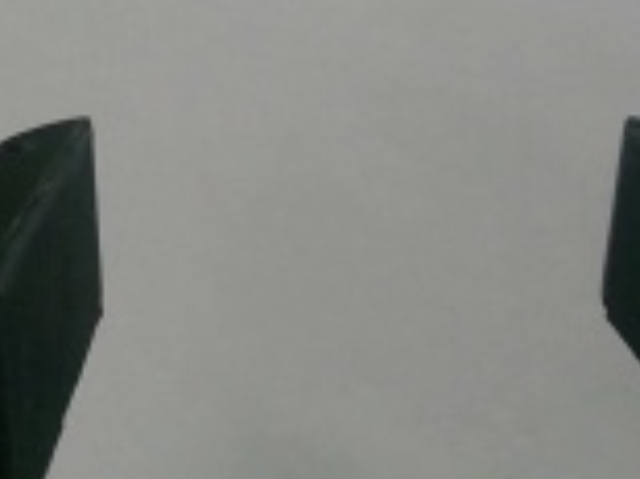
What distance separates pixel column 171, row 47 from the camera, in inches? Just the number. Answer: 10.3
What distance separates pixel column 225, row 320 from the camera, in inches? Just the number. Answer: 8.6
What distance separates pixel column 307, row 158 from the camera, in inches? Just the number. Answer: 9.3
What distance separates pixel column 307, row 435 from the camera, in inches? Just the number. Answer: 8.0
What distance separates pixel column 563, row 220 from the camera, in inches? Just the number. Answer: 8.6
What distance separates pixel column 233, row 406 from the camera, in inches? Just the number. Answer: 8.2
